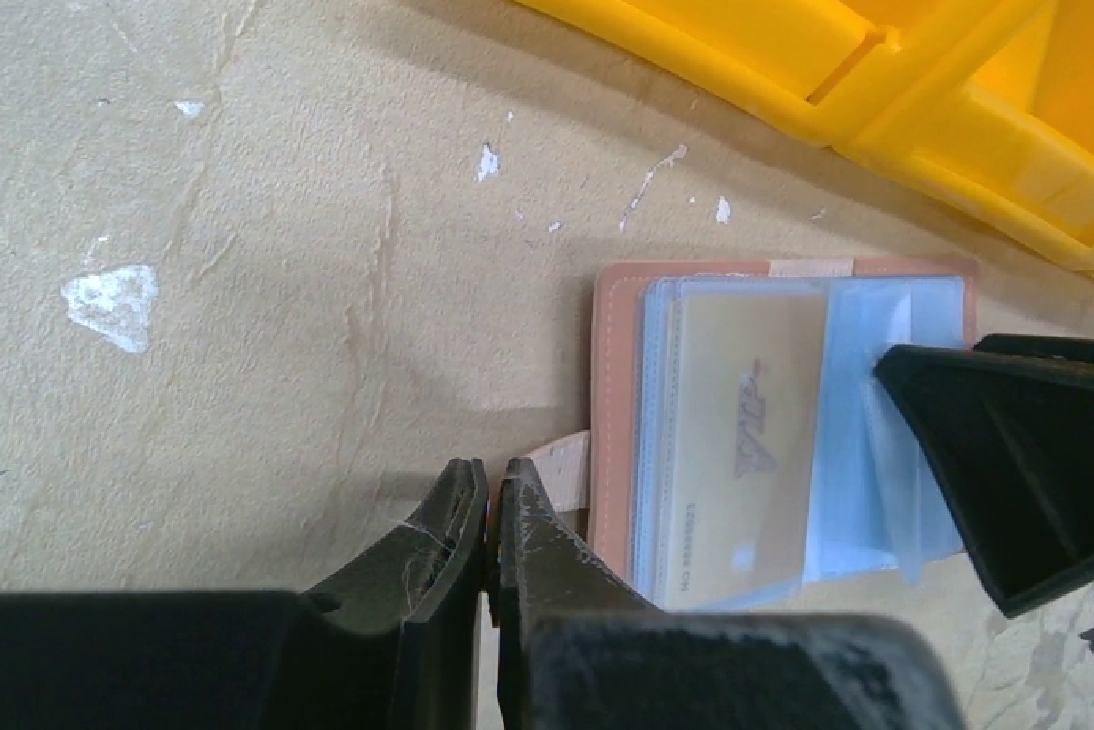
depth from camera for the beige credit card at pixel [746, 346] approximately 18cm
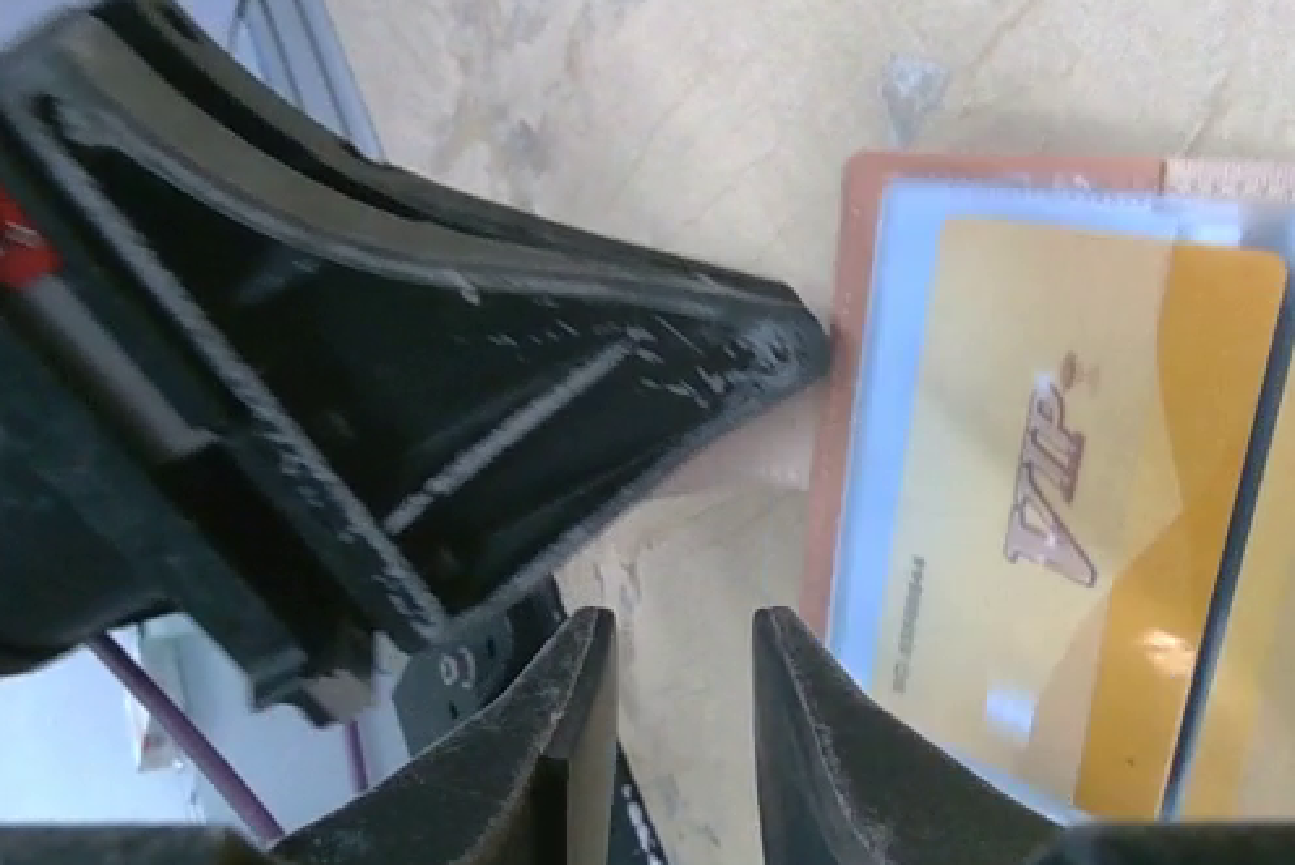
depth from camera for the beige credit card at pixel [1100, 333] approximately 18cm
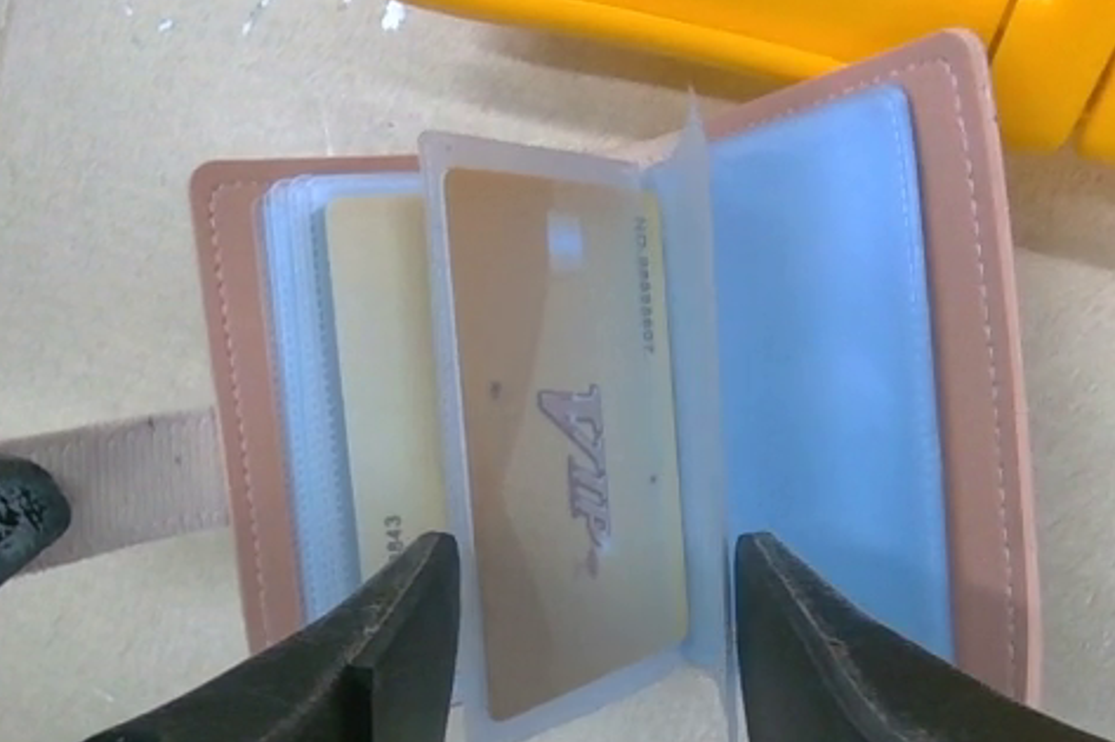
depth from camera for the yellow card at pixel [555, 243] approximately 16cm
